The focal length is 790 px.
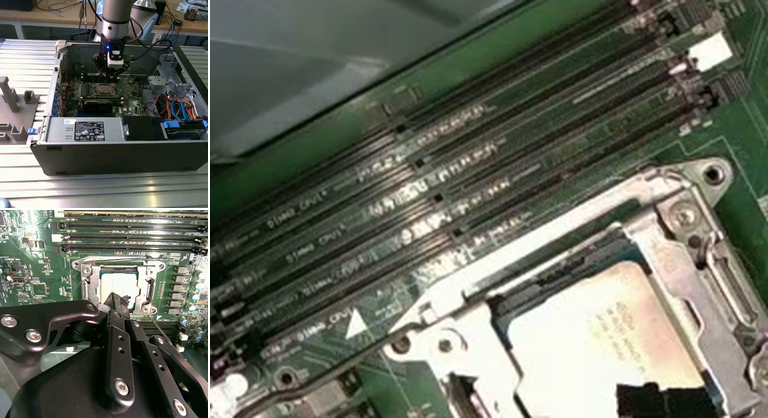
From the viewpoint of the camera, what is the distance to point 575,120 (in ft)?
0.667

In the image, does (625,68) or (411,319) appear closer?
(625,68)

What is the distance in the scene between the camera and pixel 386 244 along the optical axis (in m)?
0.217

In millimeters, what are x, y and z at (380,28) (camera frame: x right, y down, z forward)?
(-22, -37, 163)

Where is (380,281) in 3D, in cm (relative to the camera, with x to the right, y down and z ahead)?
(-2.8, 1.9, 21.9)

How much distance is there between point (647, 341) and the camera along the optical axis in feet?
0.663

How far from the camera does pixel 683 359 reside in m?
0.202

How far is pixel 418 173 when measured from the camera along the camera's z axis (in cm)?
21.3

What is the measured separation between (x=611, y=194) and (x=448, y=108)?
0.048 metres

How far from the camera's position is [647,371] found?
8.01 inches

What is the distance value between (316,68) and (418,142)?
44mm

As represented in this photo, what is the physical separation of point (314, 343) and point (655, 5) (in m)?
0.127

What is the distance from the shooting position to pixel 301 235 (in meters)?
0.221

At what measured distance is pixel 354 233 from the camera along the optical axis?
218mm

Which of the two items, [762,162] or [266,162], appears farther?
[266,162]

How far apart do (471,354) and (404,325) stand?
20mm

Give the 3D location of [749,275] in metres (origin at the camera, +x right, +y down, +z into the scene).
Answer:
(0.068, 0.018, 0.203)

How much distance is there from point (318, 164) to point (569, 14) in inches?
3.03

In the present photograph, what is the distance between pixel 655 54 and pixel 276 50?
95mm

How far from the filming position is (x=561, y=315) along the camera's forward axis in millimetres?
204
